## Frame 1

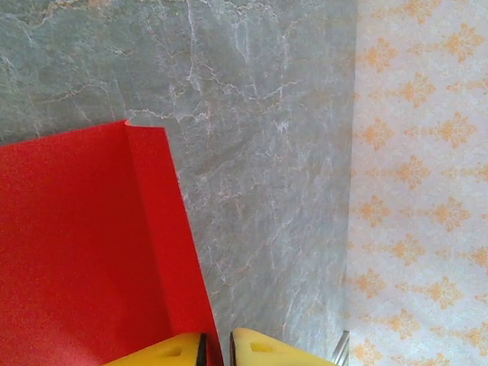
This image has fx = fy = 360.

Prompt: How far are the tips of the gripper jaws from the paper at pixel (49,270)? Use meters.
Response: Roughly 0.062 m

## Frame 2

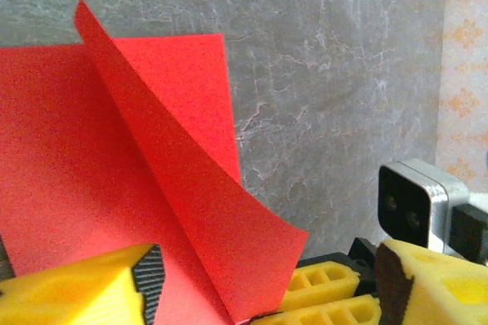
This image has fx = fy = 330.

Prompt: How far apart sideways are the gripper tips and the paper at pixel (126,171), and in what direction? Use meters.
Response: 0.049 m left

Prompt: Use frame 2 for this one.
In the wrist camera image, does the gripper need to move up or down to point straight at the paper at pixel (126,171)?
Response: Up

